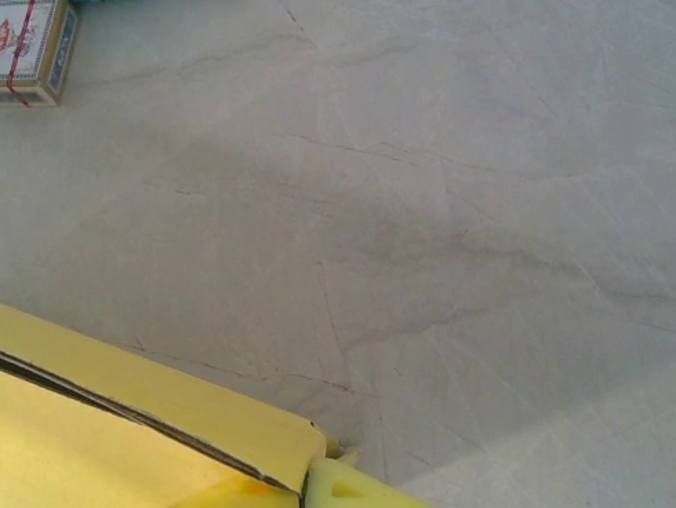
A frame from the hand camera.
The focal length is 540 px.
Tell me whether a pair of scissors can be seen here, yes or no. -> No, none visible.
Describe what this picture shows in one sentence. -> A pale, veined stone-like surface with a yellow cardboard item at the lower left, a yellow piece that is probably the gripper's beside it, and part of a small printed box at the upper left.
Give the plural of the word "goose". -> Geese
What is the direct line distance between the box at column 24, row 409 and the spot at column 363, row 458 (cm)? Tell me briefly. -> My estimate is 15.6 cm.
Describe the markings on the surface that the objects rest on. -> It is pale grey with darker, marble-like veins and thin, crack-like lines.
